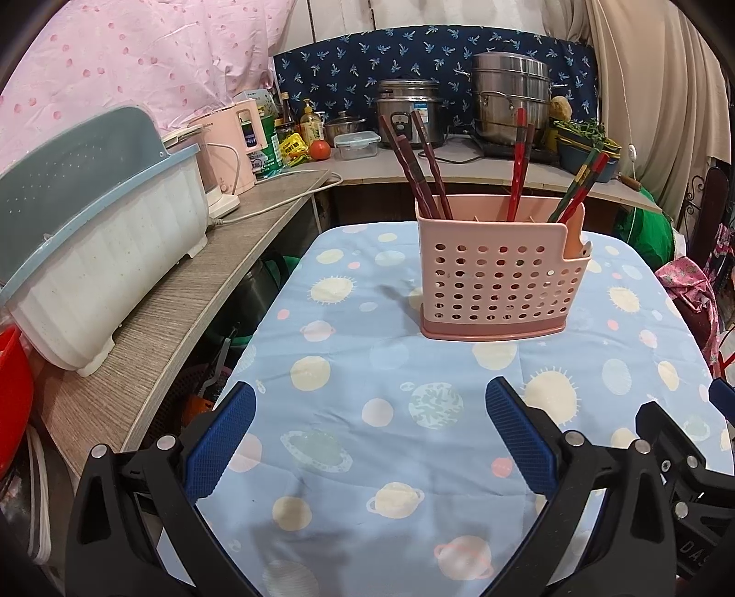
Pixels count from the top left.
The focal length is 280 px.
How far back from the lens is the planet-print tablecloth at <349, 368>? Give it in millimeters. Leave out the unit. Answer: 299
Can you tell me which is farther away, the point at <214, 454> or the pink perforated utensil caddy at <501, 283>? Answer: pink perforated utensil caddy at <501, 283>
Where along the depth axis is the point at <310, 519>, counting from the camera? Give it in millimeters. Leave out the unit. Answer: 179
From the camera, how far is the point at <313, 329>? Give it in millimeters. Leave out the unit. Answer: 348
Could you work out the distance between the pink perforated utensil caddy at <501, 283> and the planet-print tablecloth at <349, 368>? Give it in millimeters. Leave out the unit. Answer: 180
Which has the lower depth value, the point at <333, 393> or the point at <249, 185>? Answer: point at <333, 393>
